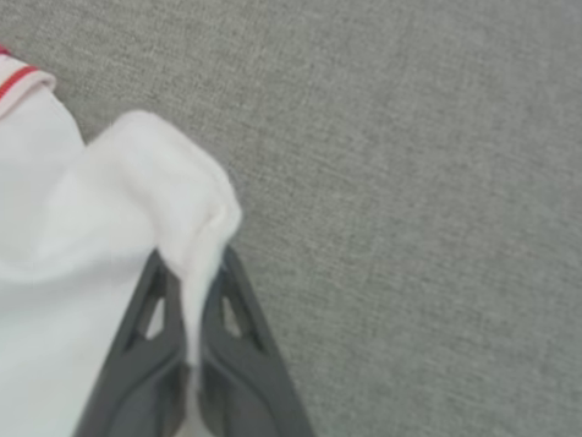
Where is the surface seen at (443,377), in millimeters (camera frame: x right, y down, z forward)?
(40, 42, 166)

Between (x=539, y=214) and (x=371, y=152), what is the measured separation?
54mm

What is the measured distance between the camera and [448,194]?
0.605 feet

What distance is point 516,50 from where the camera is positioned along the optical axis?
0.21m

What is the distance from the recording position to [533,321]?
0.588 feet

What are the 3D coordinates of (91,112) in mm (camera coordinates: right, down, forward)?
(-55, -30, 160)

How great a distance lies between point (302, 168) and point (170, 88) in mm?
44

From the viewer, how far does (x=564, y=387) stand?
0.17 meters

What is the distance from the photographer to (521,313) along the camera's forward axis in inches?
7.04

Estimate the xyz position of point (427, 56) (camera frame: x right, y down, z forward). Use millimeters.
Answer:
(42, -51, 199)

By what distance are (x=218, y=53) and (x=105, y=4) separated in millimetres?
37

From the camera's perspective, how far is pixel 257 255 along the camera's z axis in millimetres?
161

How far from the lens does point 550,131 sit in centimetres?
20.3

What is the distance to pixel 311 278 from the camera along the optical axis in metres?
0.16

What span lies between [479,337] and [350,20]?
0.10m

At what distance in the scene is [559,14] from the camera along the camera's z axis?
22.3 centimetres

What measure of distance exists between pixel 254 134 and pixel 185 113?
2.1 centimetres
